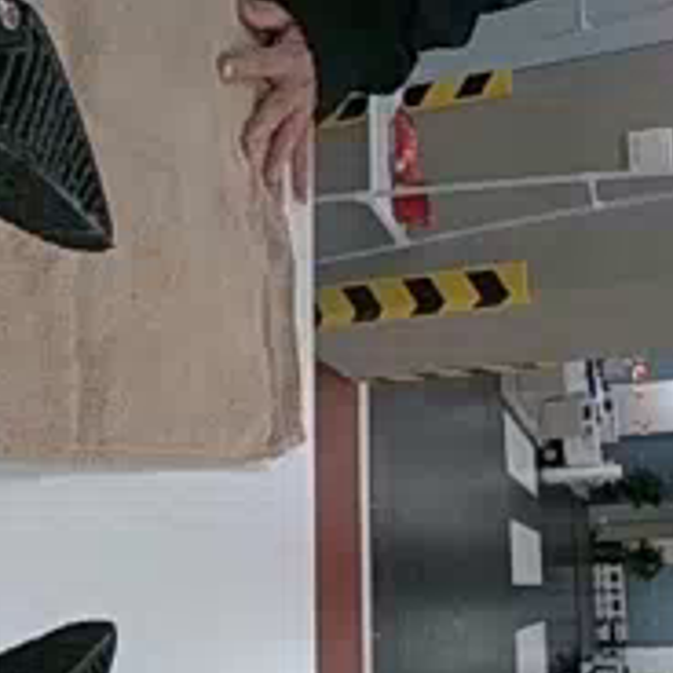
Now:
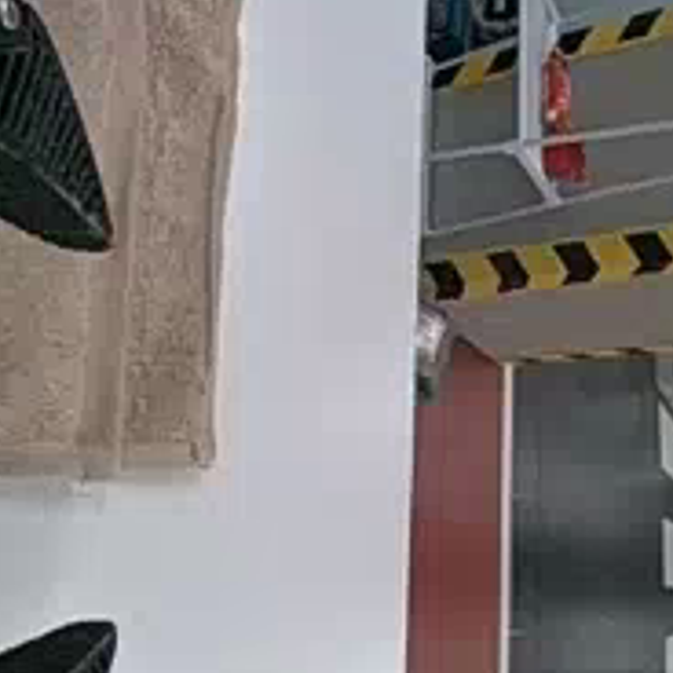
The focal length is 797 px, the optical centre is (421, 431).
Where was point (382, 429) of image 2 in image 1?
[294, 494]
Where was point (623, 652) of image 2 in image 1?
[477, 648]
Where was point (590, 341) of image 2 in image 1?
[438, 363]
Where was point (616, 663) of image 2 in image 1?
[471, 658]
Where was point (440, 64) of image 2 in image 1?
hidden
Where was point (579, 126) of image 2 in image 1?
[424, 178]
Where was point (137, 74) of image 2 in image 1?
[155, 296]
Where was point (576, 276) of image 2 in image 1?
[423, 308]
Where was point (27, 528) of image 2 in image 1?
[113, 585]
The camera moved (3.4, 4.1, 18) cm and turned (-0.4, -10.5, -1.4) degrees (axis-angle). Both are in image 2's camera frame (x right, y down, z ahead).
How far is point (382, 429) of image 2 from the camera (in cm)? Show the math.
Same point in image 1: (294, 494)
Lens distortion: small
Corrected for the turn = (294, 494) rotated by (0.4, 10.5, 1.4) degrees = (440, 486)
Parallax in x = 440 - 382 = 58 px
Pixels from centre = 440 - 421 = 19 px
Depth = (focal length × move right - pixels from centre × move ahead) / parallax = (797 × 3.4 - 19 × 18) / 58 = (2709.8 - 342) / 58 = 2367.8 / 58 = 40.8 cm
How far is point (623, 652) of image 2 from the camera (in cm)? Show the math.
Same point in image 1: (477, 648)
Lens distortion: small
Corrected for the turn = (477, 648) rotated by (0.4, 10.5, 1.4) degrees = (622, 652)
Parallax in x = 622 - 623 = -1 px, too small to triangulate
Depth by eye ≈ 474.9 cm
